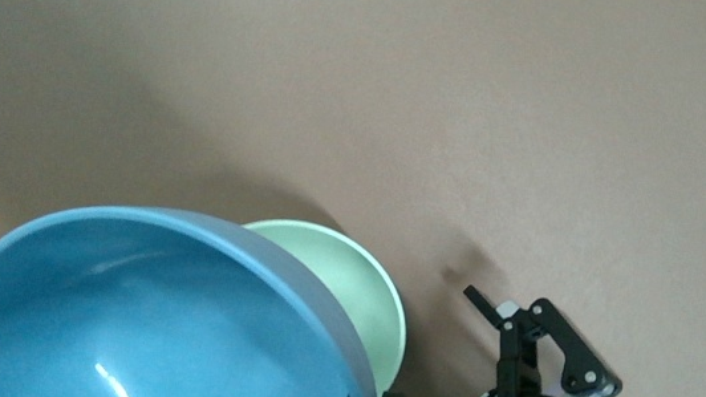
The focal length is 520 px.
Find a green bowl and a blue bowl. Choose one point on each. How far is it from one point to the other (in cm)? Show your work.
Green bowl: pixel (341, 263), depth ~ 31.1 cm
Blue bowl: pixel (158, 343), depth ~ 18.0 cm
Gap across the image ~ 5.3 cm
Depth gap = 31.1 - 18.0 = 13.1 cm
Straight-line distance = sqrt(gap across the image**2 + depth gap**2) = sqrt(5.3**2 + 13.1**2) = 14.1 cm
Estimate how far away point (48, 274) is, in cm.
15.2
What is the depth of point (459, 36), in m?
0.31
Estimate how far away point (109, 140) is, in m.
0.30
